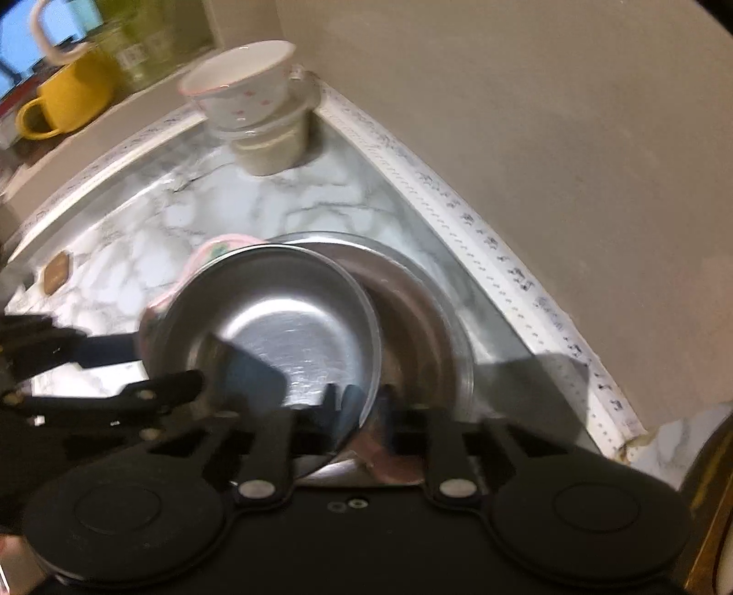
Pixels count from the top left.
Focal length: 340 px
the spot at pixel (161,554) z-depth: 3.4cm
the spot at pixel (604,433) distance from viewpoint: 15.2cm
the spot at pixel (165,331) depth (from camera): 15.0cm
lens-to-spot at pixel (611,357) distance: 14.4cm
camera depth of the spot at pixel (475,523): 4.8cm
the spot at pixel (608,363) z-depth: 14.8cm
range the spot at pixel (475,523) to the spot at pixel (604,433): 16.2cm
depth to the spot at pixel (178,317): 15.4cm
